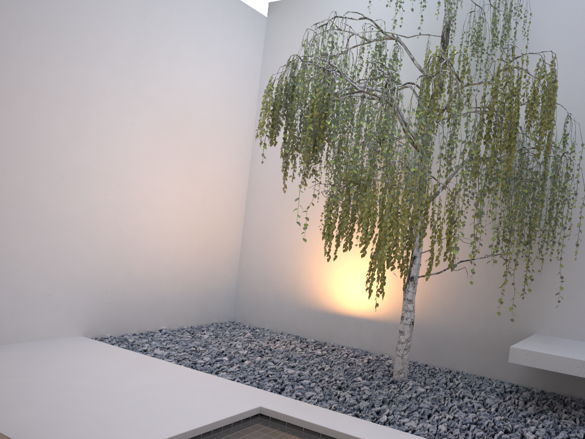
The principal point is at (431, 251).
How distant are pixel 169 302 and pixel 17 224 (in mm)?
1357

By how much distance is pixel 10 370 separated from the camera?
2.84 m

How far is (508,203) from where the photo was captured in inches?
116

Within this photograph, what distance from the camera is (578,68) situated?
363 centimetres

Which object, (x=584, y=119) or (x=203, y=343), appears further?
(x=203, y=343)

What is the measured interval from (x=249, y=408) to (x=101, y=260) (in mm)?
2213

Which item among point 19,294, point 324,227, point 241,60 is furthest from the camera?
point 241,60

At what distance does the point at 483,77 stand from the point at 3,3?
333 cm

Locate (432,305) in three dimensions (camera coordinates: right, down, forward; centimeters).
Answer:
(5, 46, 409)

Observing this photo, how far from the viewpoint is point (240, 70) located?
4843 mm

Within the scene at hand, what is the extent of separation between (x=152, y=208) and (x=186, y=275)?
0.72 meters

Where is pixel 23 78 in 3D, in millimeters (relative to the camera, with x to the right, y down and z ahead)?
(-2767, -1179, 3258)

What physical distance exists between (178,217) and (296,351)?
1690 mm

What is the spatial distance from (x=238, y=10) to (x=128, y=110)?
5.20ft

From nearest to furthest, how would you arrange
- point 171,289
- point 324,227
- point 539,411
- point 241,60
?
point 324,227 → point 539,411 → point 171,289 → point 241,60

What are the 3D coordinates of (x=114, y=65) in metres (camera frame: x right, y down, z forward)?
(-2.49, -1.46, 3.77)

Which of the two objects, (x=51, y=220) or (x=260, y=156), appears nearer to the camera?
(x=51, y=220)

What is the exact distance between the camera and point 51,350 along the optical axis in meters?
3.31

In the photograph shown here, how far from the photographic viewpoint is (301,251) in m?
4.73

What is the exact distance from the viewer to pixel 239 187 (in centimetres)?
499

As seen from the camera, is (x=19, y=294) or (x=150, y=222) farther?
(x=150, y=222)

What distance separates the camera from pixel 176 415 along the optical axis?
2.42 metres

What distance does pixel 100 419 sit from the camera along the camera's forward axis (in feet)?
7.49
